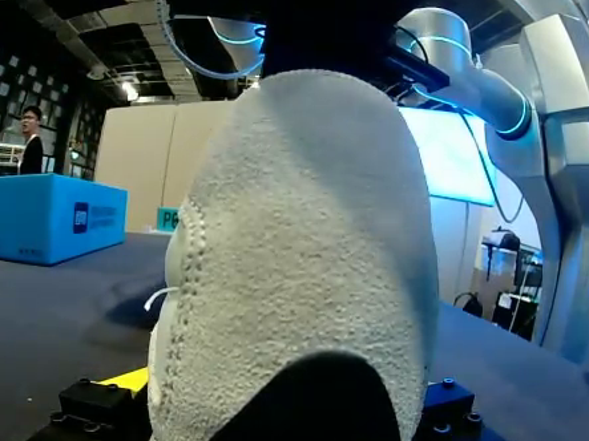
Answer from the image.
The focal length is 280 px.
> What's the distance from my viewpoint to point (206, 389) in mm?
54
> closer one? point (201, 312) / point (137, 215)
point (201, 312)
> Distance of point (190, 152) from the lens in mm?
2308
